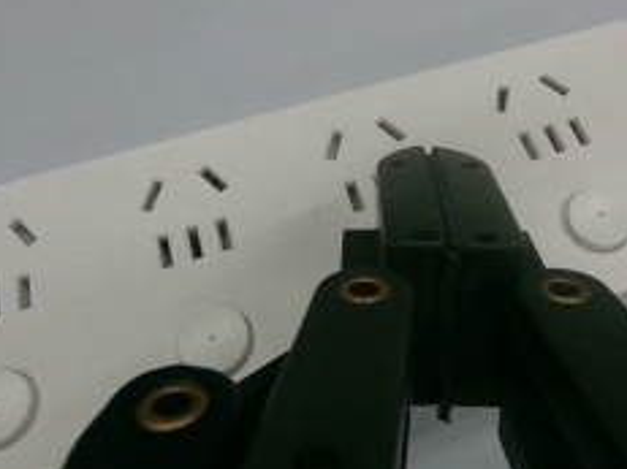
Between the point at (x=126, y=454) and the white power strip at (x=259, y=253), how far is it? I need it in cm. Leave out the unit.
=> 7.1
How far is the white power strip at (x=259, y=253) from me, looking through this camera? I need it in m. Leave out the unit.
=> 0.127
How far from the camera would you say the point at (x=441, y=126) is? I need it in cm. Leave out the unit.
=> 13.5
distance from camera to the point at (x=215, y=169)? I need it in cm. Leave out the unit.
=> 13.7
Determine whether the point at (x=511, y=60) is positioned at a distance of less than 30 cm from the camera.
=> Yep.
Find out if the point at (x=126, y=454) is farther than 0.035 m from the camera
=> Yep.
